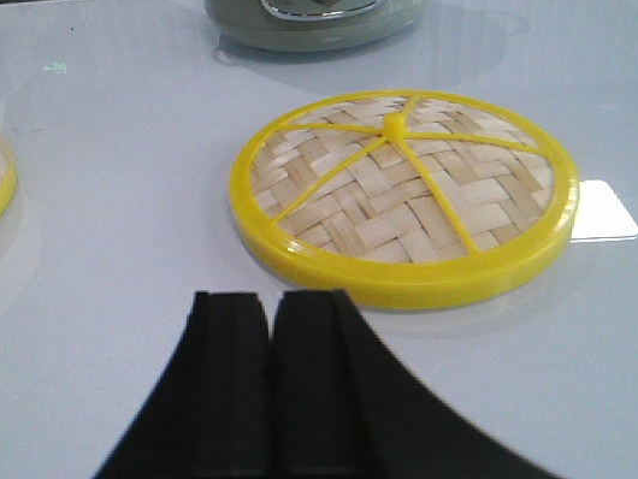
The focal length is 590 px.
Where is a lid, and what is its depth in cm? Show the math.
Pixel: (408, 199)
Edges: (231, 199), (577, 199)
Size in pixels = 577 - 231 = 346 px
Physical size: about 20.6 cm
Depth = focal length * physical size / size in pixels = 590 * 20.6 / 346 = 35.1 cm
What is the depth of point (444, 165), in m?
0.359
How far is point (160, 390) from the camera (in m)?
0.085
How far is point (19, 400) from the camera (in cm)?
29.2
